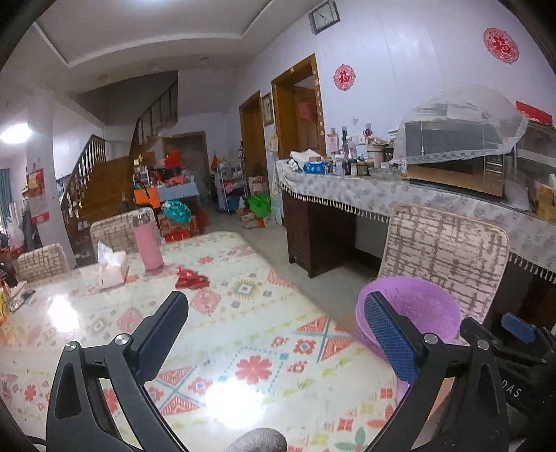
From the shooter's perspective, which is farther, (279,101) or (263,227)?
(263,227)

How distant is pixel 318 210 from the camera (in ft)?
5.45

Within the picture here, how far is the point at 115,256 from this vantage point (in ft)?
1.77

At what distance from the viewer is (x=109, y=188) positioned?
9.841ft

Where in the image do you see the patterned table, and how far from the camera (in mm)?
(243,313), 387 mm

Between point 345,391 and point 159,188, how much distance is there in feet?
10.32

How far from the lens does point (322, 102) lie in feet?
6.07

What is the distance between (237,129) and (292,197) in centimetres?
319.2

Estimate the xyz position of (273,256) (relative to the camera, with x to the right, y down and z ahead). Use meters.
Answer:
(-0.037, 0.272, 2.324)

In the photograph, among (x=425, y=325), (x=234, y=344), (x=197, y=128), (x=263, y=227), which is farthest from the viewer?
(x=197, y=128)

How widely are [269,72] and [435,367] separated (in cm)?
342.5

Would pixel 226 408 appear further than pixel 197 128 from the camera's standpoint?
No

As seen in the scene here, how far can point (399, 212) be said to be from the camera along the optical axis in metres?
0.60

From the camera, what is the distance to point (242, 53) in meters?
2.59

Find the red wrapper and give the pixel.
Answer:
[191, 278]

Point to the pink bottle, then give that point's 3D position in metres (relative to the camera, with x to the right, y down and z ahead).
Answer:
[147, 241], at (-0.388, 0.031, 0.560)

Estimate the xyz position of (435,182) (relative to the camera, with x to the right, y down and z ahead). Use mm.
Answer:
(707, -219, 742)

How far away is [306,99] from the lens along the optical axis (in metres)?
2.64

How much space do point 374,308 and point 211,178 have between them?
194.19 inches

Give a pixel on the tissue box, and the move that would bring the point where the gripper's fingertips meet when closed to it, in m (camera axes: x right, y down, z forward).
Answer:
(112, 270), offset (-0.478, 0.079, 0.347)

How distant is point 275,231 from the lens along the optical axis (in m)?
3.05

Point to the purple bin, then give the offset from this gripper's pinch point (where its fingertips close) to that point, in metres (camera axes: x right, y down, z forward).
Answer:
(414, 309), offset (0.315, 0.146, 0.261)

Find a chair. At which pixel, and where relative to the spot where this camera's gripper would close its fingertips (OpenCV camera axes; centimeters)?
(448,257), offset (47.8, 3.7, 31.8)
